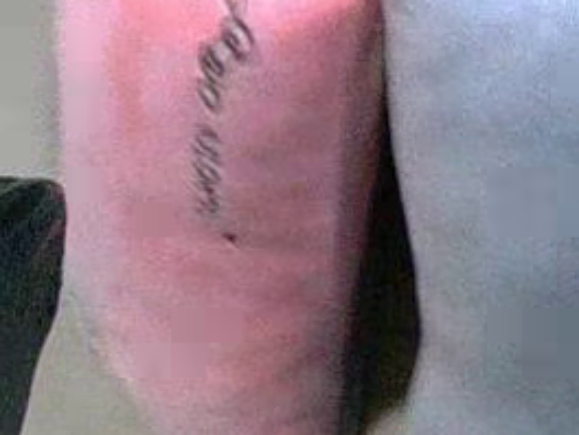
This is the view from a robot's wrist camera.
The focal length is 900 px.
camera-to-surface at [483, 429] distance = 40.2 cm.
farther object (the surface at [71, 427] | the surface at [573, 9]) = The surface at [71, 427].
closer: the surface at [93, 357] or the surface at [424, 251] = The surface at [424, 251].
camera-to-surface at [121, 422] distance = 64.7 cm.
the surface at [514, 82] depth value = 31.2 cm.
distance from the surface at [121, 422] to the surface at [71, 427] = 3.6 cm.
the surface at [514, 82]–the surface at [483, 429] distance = 16.7 cm.
